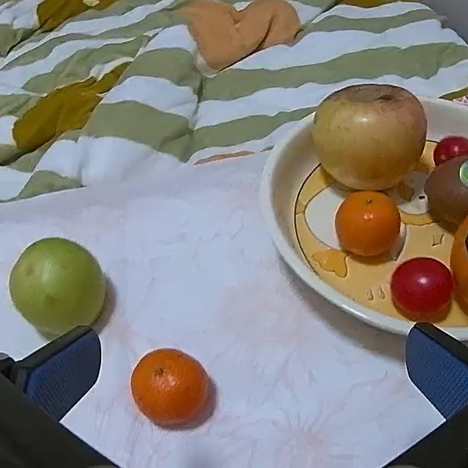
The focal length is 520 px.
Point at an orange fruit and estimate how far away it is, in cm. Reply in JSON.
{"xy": [171, 385], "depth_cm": 22.1}
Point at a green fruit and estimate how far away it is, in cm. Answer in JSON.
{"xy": [56, 283], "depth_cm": 24.9}
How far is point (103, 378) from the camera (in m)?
0.25
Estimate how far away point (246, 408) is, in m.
0.24
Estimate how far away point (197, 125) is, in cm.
73.2
